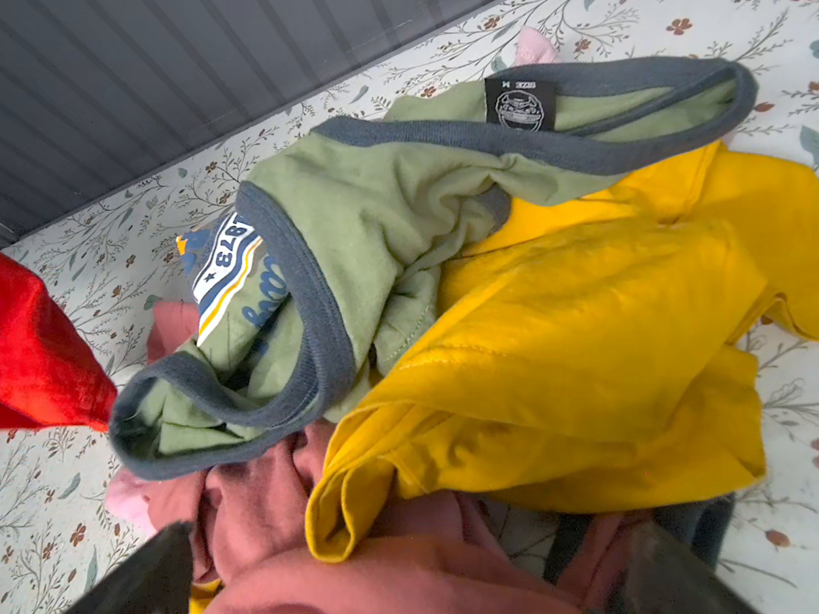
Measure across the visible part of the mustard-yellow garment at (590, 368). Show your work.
Physical span ~ 14.3 cm
Edges: (545, 208), (630, 508)
Apparent span = sqrt((630 - 545)**2 + (508 - 208)**2) = 312 px
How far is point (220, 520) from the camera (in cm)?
20.5
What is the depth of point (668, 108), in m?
0.229
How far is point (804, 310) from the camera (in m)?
0.209
